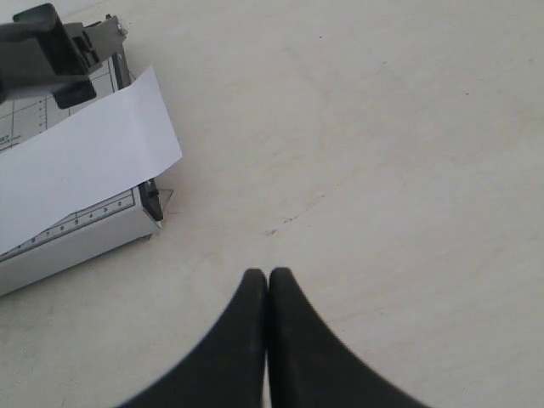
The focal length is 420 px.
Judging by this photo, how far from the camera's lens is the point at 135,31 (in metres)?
0.464

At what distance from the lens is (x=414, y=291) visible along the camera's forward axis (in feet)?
0.796

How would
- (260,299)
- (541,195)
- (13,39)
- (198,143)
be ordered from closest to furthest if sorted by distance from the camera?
(260,299), (13,39), (541,195), (198,143)

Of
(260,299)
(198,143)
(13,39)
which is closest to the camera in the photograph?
(260,299)

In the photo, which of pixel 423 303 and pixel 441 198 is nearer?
pixel 423 303

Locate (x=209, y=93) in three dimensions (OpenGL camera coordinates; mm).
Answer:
(-53, 79, -379)

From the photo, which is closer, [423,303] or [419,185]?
[423,303]

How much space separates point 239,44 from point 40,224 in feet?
0.787

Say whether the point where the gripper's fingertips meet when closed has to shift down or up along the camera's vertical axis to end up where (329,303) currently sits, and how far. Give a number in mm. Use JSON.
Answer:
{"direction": "down", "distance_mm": 38}

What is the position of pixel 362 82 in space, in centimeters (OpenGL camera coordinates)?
(7.8, 8.0, -34.5)

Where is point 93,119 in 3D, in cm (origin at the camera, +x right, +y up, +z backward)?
(-13.7, 4.8, -33.3)

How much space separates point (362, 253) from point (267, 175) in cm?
9.2

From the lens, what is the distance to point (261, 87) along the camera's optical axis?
36.8 centimetres

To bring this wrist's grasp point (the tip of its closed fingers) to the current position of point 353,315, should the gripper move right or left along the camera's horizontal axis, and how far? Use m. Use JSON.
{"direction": "right", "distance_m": 0.049}

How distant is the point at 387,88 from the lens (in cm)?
33.6

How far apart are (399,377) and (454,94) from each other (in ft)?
0.676

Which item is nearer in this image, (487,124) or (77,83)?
(77,83)

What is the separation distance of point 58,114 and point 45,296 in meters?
0.146

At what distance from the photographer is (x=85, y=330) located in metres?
0.274

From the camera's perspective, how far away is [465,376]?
21.4 cm

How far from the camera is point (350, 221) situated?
0.276 meters

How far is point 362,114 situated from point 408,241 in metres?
0.111

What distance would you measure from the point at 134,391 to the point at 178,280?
67 millimetres

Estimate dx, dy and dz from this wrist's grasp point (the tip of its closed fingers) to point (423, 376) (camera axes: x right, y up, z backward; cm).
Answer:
(8.0, -6.6, -9.7)

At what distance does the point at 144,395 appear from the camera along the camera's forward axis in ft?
0.202

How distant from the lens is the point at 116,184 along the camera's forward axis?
288mm

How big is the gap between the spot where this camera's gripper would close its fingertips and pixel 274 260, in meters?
0.153
